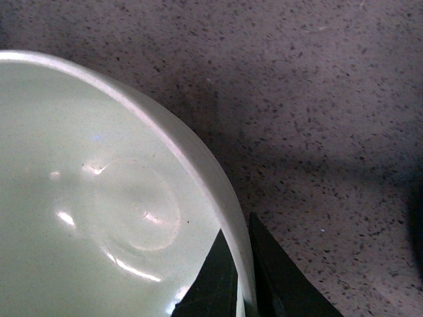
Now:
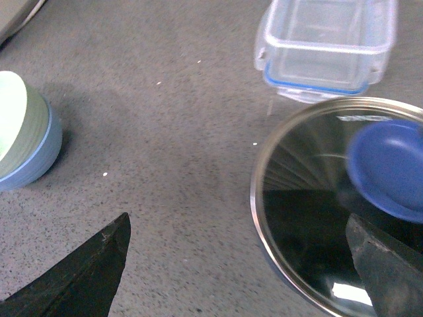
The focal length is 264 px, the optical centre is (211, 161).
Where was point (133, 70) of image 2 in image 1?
out of view
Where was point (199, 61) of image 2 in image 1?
out of view
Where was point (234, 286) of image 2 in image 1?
out of view
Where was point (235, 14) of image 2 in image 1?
out of view
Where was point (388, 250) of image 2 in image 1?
on the gripper
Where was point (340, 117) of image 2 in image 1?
out of view
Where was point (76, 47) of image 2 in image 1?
out of view
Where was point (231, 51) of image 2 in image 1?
out of view
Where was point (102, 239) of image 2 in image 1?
on the gripper
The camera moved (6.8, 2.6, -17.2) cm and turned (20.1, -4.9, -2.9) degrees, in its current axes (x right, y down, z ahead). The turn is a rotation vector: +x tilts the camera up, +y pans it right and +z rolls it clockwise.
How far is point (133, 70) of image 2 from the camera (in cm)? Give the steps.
In image 1: out of view, so can't triangulate
Depth by eye ~ 40.6 cm
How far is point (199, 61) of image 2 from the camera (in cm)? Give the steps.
In image 1: out of view, so can't triangulate
Depth by eye ~ 39.5 cm
